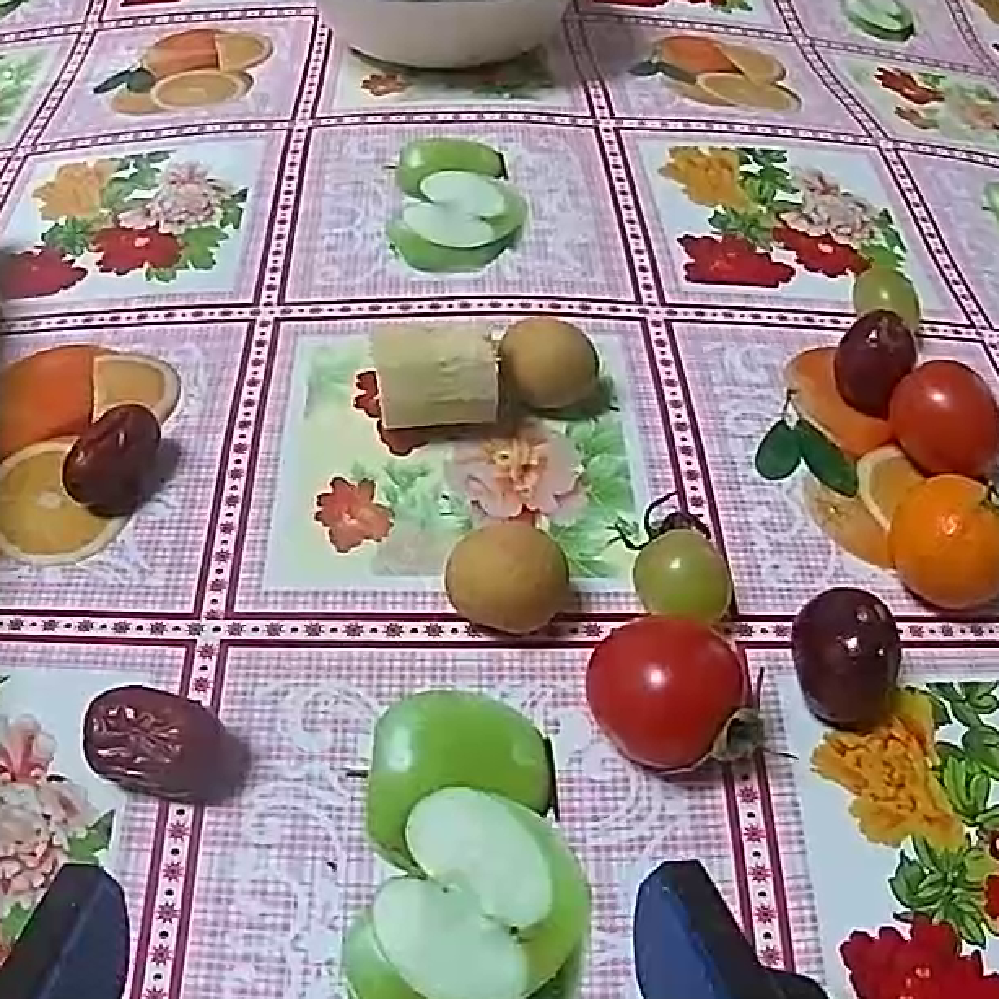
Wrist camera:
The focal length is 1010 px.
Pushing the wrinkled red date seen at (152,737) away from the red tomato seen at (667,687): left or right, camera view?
Left.
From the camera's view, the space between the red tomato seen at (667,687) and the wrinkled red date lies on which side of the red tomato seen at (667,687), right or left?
Left.
